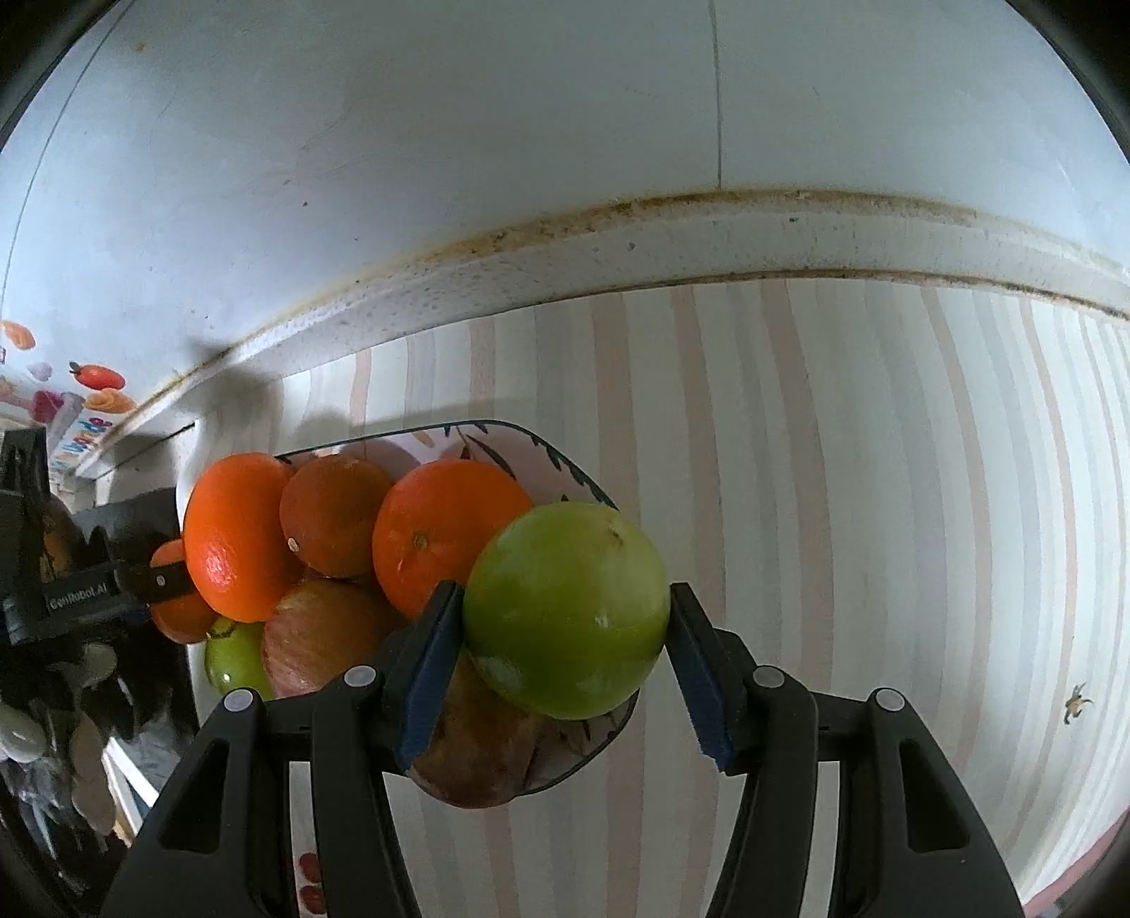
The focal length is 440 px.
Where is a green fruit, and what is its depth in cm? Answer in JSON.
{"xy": [566, 600], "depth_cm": 9.5}
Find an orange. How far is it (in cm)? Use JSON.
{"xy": [241, 562], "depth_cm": 15.3}
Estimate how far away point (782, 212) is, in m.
0.14
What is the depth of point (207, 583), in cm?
15.0
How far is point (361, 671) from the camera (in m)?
0.08
